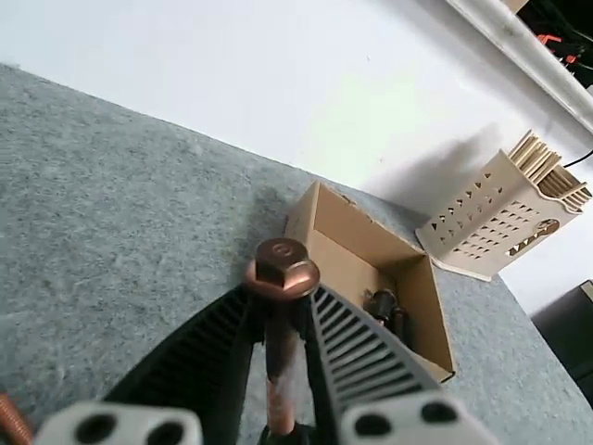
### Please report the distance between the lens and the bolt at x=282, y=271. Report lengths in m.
0.113 metres

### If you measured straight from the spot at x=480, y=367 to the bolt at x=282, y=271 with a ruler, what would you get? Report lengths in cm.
42.2 centimetres

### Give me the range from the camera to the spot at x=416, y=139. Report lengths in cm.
54.3 centimetres

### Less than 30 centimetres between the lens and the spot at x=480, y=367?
no

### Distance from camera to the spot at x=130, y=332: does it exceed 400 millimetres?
no

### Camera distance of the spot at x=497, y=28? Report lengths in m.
0.406 metres

